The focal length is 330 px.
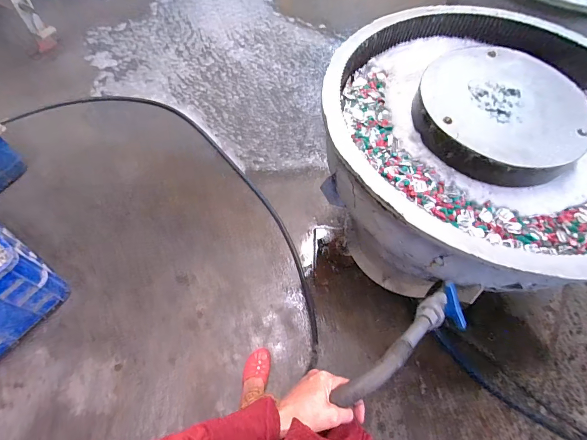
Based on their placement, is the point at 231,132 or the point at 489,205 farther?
the point at 231,132

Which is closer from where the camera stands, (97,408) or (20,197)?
(97,408)

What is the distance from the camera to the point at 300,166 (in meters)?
1.881

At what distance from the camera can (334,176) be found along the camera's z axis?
0.955 m

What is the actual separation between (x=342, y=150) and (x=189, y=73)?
1.963m

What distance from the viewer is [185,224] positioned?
1.673 metres

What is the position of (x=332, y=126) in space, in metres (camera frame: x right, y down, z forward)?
(0.099, -0.238, 0.837)

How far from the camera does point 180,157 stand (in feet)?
6.284

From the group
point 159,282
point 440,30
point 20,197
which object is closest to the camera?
point 440,30

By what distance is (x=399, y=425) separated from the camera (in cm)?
125.6

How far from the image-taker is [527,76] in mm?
950

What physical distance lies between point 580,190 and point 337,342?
3.236 feet

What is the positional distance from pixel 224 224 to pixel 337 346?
787 mm

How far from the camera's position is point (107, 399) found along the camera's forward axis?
4.118ft

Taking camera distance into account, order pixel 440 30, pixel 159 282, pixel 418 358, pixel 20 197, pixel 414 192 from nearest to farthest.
pixel 414 192, pixel 440 30, pixel 418 358, pixel 159 282, pixel 20 197

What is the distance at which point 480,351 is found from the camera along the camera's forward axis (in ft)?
4.454

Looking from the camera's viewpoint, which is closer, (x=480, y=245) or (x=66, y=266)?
(x=480, y=245)

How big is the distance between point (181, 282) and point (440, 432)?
1.208 m

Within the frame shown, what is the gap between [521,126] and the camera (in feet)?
2.769

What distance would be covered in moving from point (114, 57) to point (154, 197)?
52.62 inches

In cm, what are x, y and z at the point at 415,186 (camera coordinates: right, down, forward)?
(30.9, -8.6, 83.8)

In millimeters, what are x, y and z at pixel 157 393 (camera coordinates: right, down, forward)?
(-522, 667, 1270)

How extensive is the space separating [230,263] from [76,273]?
2.276ft
